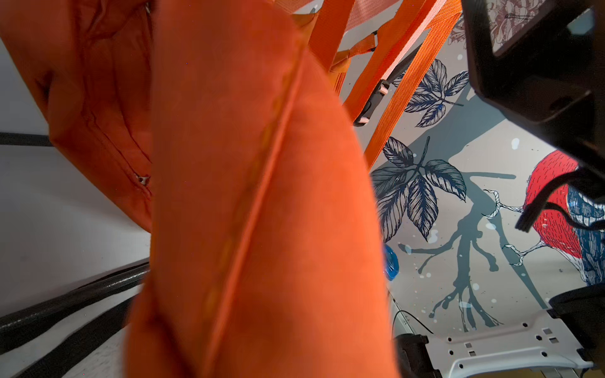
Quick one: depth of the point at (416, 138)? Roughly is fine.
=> The depth is 0.61 meters.
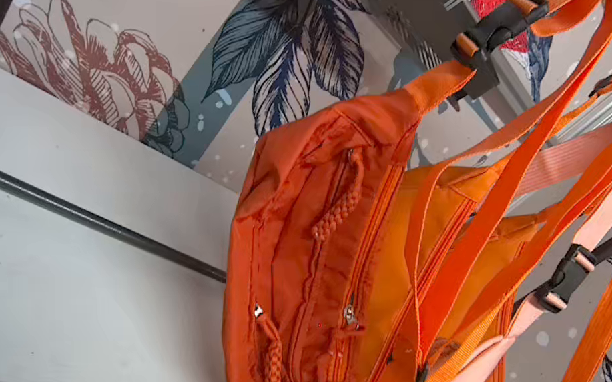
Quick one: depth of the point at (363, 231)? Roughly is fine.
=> The depth is 0.35 meters.
